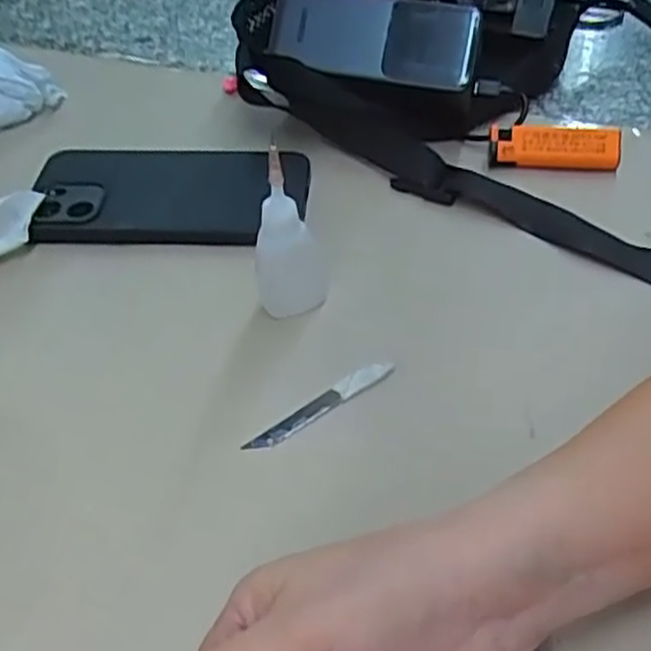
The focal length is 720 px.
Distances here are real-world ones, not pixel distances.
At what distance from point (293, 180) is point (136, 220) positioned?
0.10 metres

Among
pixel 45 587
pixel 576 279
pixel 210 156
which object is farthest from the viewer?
pixel 210 156

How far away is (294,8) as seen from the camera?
0.48m

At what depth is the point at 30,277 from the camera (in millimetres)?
426

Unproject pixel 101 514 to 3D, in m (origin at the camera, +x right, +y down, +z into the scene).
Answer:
(-0.096, 0.082, 0.313)

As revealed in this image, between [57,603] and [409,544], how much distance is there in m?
0.16

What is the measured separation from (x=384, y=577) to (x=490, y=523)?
0.04 m

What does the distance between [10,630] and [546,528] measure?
0.21 m

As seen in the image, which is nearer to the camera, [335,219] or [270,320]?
[270,320]

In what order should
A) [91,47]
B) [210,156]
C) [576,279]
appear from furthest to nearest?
1. [91,47]
2. [210,156]
3. [576,279]

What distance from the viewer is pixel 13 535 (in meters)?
0.31

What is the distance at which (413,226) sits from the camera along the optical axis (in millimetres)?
427

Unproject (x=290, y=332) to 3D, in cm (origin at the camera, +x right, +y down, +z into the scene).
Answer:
(-1.8, 0.5, 38.8)

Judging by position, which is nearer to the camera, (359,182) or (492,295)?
(492,295)

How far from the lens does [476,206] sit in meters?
0.43

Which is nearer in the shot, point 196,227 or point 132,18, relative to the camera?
point 196,227

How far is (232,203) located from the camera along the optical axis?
43.8 cm

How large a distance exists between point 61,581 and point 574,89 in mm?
447

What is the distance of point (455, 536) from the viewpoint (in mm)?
210

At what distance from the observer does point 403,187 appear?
447 millimetres

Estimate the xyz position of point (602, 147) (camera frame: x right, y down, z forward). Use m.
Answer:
(0.170, -0.108, 0.441)

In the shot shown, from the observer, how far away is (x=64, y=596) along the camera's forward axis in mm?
292

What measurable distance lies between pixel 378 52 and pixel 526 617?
357mm
